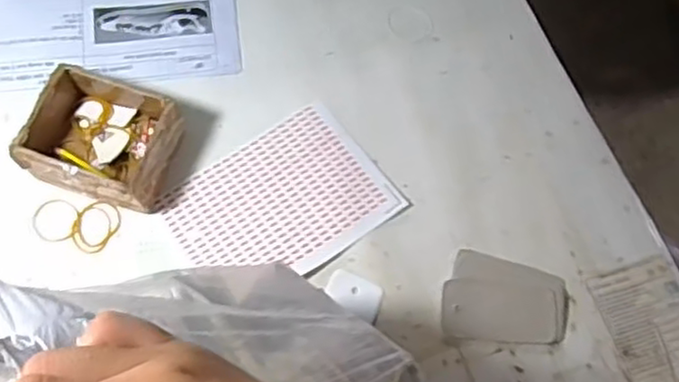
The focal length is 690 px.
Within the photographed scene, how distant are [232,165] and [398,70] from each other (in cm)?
20.7

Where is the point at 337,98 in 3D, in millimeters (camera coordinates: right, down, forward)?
(-2, -97, 721)

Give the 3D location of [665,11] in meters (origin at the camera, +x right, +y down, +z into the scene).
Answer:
(0.884, -0.488, 1.865)

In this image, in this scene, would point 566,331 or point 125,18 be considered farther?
point 125,18

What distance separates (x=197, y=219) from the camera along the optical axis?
0.661 m

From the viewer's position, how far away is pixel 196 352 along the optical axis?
0.814 feet

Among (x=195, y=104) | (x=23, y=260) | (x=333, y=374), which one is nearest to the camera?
(x=333, y=374)

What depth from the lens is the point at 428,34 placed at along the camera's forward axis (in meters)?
0.762

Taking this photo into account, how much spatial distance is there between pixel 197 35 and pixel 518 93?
1.152ft

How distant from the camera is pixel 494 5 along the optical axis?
783 mm

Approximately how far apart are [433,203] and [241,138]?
20.4cm

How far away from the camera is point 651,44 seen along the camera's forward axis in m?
1.909

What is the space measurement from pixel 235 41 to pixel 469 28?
10.26 inches

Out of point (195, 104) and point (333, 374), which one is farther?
point (195, 104)

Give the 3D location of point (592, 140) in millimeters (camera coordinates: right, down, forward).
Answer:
(268, -54, 725)

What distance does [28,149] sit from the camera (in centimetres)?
61.2

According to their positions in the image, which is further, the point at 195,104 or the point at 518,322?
the point at 195,104

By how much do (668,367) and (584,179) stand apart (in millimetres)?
194

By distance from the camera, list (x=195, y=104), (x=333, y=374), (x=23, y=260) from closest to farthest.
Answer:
(x=333, y=374) → (x=23, y=260) → (x=195, y=104)

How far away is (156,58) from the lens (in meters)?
0.728

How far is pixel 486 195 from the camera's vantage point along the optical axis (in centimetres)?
67.9

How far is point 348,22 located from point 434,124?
156 millimetres

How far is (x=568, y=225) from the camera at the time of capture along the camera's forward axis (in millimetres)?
672
